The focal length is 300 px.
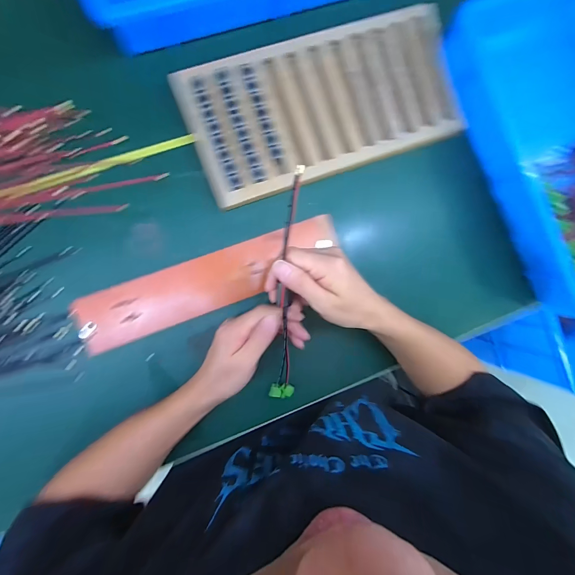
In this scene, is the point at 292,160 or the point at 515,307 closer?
the point at 292,160

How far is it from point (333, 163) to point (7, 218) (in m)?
0.415

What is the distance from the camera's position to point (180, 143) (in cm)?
39.7

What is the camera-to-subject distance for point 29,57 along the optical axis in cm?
59.8

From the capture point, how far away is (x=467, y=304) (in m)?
0.542

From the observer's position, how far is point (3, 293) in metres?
0.370

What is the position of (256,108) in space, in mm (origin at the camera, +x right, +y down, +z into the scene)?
(-40, -230, 390)

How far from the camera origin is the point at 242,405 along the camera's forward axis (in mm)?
425

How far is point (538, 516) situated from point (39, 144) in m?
0.621

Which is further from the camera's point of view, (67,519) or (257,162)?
(257,162)

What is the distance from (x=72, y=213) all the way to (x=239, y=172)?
22.0cm

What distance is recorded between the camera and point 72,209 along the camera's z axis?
0.388 meters

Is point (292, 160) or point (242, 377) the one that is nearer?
point (242, 377)

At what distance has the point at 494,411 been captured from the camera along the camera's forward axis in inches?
12.99

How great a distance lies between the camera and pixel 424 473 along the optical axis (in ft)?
0.873

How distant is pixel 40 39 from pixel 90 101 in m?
0.121

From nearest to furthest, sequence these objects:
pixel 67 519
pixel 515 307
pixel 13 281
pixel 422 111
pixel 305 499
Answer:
1. pixel 305 499
2. pixel 67 519
3. pixel 13 281
4. pixel 422 111
5. pixel 515 307

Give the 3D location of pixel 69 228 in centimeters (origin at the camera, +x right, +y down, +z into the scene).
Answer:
(-27.7, -7.5, 38.6)

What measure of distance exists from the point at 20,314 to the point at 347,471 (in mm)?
418

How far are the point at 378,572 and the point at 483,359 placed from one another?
47.00 inches

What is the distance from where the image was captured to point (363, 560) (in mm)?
102

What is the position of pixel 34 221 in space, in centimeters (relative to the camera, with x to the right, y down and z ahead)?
(-31.5, -8.2, 37.7)

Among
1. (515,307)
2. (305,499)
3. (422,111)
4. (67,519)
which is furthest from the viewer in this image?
(515,307)
